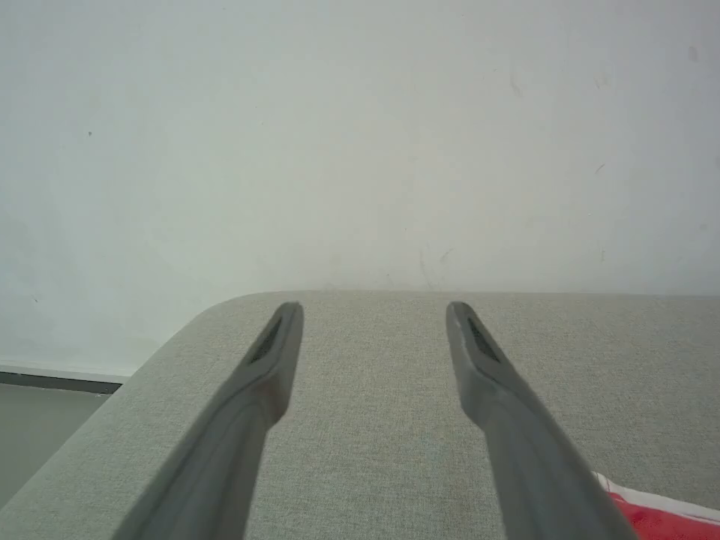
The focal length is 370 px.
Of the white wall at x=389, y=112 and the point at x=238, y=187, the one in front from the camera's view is the white wall at x=389, y=112.
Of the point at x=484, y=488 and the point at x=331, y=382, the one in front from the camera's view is the point at x=484, y=488.
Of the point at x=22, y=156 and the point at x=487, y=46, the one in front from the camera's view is the point at x=487, y=46.
